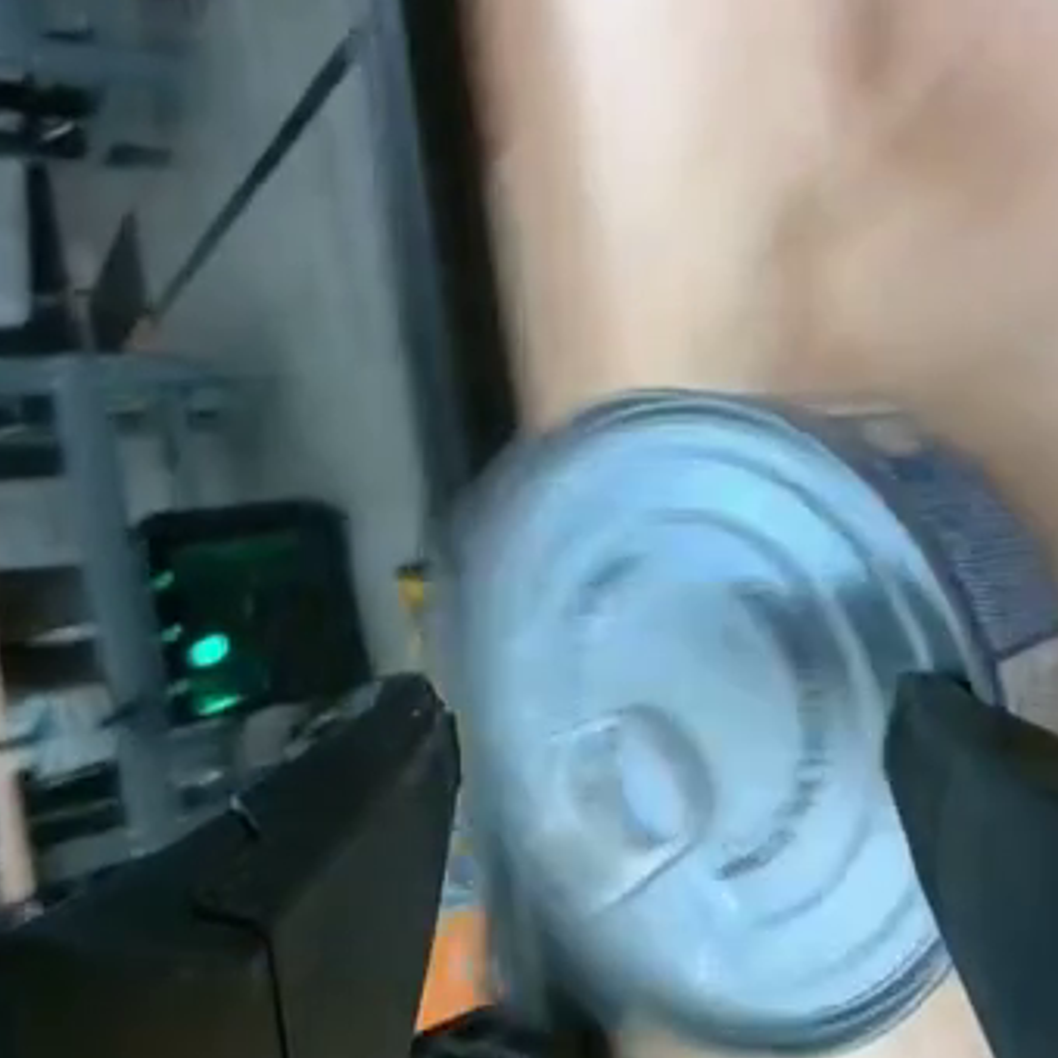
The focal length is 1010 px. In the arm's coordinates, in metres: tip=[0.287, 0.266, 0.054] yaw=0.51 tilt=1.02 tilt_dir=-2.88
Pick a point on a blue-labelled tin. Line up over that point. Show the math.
Blue-labelled tin: pixel (698, 767)
Spot straight below the gripper: (783, 706)
Offset right in the image ≈ -0.011 m
Offset up in the image ≈ -0.010 m
Image right, in the arm's axes = (cos(yaw), sin(yaw)) = (cos(0.51), sin(0.51)) = (0.873, 0.488)
Image up, in the arm's axes = (-sin(yaw), cos(yaw)) = (-0.488, 0.873)
Move = offset right · image right + offset up · image up = -0.011 · (0.873, 0.488) + (-0.010) · (-0.488, 0.873) = (-0.005, -0.014) m
Target = tip + move = (0.287, 0.266) + (-0.005, -0.014) = (0.282, 0.252) m
Length of the move = √((-0.005)² + (-0.014)²) = 0.015 m
Lined up before the move (within 0.02 m)? 0.015 < 0.02, so yes
